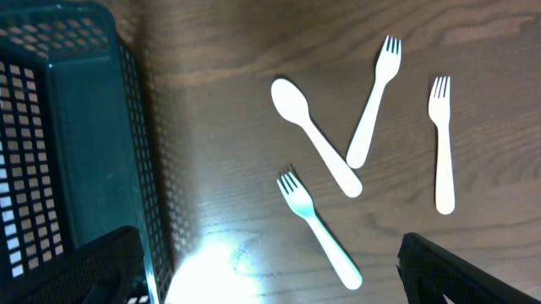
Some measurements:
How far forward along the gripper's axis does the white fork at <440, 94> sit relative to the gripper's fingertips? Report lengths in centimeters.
Roughly 24.9 cm
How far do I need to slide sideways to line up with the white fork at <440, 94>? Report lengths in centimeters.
Right 20.2 cm
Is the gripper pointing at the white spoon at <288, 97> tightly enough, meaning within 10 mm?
No
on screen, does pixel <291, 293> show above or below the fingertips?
Below
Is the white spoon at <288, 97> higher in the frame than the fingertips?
Yes
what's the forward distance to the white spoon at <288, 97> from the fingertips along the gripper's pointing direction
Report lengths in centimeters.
Roughly 23.2 cm
